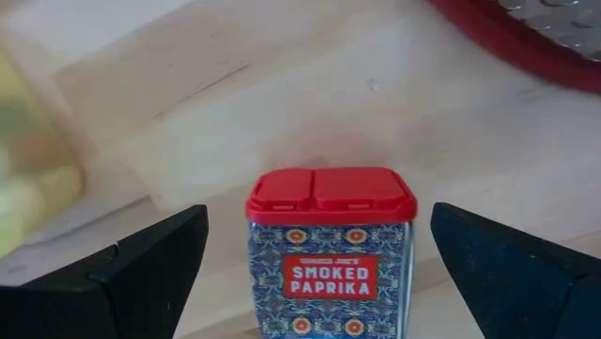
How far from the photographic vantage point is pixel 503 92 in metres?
0.14

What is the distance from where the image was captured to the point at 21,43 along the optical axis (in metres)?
0.15

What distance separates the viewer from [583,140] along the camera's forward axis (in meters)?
0.14

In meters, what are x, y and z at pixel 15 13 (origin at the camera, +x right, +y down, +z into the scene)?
(-0.138, -0.075, 0.146)

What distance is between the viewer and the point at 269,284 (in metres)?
0.13

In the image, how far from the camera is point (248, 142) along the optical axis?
0.16m

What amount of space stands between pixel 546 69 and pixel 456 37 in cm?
4.0

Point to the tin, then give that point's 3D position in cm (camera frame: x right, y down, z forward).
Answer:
(331, 250), at (1.2, 3.2, 12.1)

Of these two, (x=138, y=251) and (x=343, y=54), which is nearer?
(x=138, y=251)

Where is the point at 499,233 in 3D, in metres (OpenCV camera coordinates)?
(0.054, 0.017, 0.083)

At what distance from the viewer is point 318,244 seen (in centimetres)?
12.1

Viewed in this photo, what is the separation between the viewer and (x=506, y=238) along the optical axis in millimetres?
80

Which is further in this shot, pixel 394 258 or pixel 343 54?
pixel 343 54

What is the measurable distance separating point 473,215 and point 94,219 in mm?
194

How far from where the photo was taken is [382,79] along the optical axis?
0.14 metres

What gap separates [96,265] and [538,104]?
0.579 ft

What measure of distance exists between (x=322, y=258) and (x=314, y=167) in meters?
0.05

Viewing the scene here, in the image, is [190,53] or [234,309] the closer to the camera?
[190,53]
